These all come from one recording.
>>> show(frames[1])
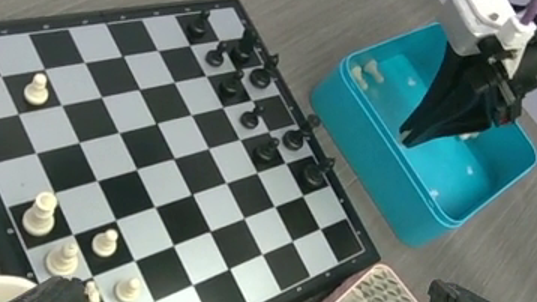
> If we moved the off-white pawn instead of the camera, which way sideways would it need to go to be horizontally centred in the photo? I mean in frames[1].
Right.
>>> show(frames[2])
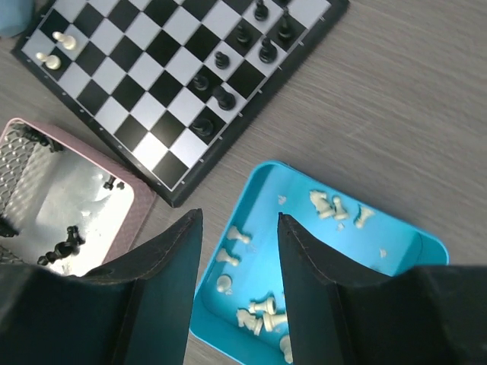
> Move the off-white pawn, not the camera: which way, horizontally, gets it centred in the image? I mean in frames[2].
Right.
